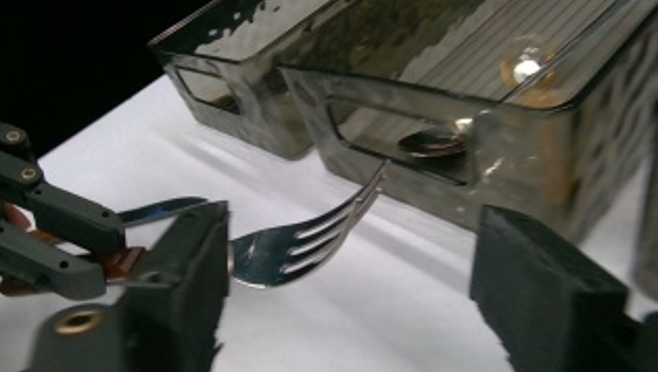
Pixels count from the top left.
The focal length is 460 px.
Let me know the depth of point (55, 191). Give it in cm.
17.8

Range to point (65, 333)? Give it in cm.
6.2

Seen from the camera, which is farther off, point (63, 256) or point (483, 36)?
point (483, 36)

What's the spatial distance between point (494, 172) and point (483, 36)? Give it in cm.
20.0

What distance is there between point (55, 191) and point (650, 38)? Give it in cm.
22.7

